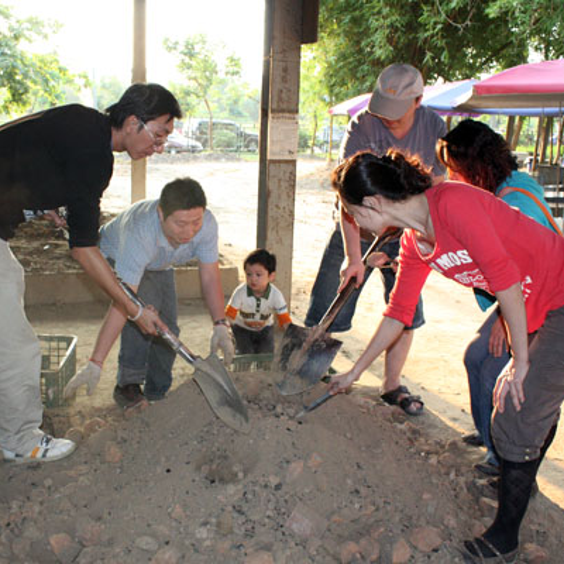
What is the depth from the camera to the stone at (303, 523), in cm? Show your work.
Opposite edges: (290, 513), (320, 533)
True size parallel to the image plane ~ 11.8 cm
Size in the image = sqrt((320 - 290)**2 + (533 - 513)**2) = 36 px
Focal length ~ 630 px
Distance from the camera = focal length * true size / size in the image = 630 * 11.8 / 36 = 206.5 cm
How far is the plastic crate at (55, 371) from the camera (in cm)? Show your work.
Opposite edges: (57, 334), (57, 407)
True size parallel to the image plane ~ 36.1 cm
Size in the image = 407 - 334 = 73 px
Distance from the camera = focal length * true size / size in the image = 630 * 36.1 / 73 = 311.5 cm
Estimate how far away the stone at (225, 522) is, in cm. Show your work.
Opposite edges: (224, 510), (224, 535)
True size parallel to the image plane ~ 8.1 cm
Size in the image = 535 - 510 = 25 px
Distance from the camera = focal length * true size / size in the image = 630 * 8.1 / 25 = 204.1 cm
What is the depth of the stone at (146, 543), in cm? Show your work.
Opposite edges: (134, 541), (159, 547)
True size parallel to the image plane ~ 8.0 cm
Size in the image = sqrt((159 - 134)**2 + (547 - 541)**2) = 26 px
Distance from the camera = focal length * true size / size in the image = 630 * 8.0 / 26 = 193.8 cm
